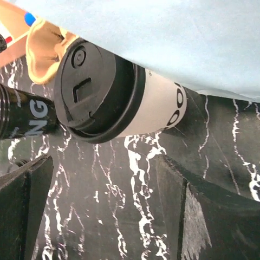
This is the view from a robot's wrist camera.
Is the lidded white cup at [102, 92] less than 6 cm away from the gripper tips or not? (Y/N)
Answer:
Y
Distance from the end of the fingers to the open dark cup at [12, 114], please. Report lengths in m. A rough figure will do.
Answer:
Roughly 0.23 m.
